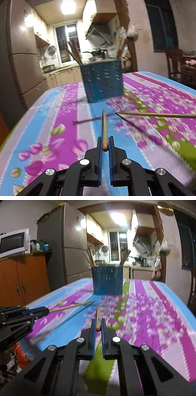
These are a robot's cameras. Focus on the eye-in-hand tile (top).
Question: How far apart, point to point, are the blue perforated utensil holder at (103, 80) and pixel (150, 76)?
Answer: Around 42.3 centimetres.

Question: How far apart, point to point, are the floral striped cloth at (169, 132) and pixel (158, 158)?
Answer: Around 7.9 centimetres.

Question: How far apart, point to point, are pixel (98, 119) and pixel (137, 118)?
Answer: Around 10.3 centimetres.

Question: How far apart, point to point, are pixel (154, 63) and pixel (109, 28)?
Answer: Around 128.9 centimetres.

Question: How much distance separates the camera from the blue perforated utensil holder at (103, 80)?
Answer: The blue perforated utensil holder at (103, 80) sits about 39.1 centimetres away.

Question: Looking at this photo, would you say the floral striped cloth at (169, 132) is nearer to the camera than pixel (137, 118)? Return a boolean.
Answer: True

